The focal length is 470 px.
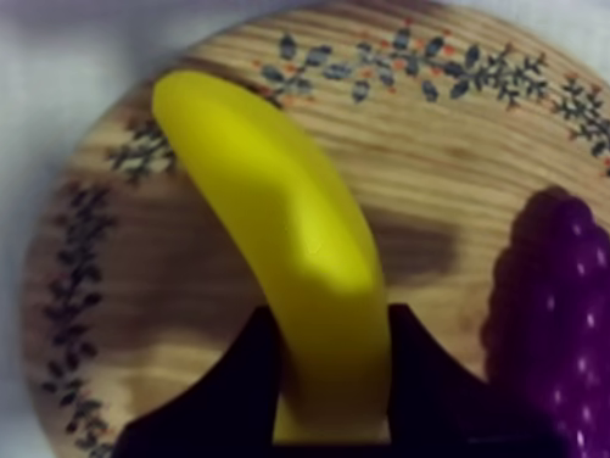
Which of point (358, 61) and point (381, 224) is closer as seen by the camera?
point (358, 61)

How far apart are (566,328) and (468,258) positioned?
0.05 m

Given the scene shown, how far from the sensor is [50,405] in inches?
7.06

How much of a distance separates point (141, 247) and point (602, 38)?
214mm

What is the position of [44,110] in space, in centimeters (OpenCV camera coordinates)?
(-10.1, -4.6, 15.8)

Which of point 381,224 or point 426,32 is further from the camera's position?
point 381,224

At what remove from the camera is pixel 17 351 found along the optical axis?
7.26 inches

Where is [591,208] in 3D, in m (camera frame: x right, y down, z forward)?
(0.121, -0.009, 0.173)

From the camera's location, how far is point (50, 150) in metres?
0.16

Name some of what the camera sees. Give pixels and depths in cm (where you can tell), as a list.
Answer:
- grapes [578,317]: 15.1 cm
- banana [287,233]

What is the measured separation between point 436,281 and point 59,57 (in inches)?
6.87

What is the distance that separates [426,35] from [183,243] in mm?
113

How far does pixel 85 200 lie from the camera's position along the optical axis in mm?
155

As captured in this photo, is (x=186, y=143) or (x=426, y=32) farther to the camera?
(x=426, y=32)

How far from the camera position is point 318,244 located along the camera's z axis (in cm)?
11.1

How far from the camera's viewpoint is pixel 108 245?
0.16m

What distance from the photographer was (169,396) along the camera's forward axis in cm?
19.2

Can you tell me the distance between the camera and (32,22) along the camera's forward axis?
0.15 metres
